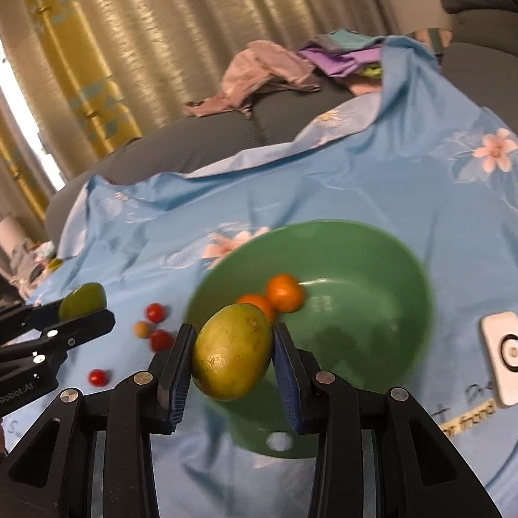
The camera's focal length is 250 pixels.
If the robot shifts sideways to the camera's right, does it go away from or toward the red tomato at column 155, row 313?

away from

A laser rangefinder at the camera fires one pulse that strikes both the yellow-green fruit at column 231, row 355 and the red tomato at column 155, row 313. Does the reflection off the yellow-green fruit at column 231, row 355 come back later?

no

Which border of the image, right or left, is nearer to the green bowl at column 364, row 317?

right

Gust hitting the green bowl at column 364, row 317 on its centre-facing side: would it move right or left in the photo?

right

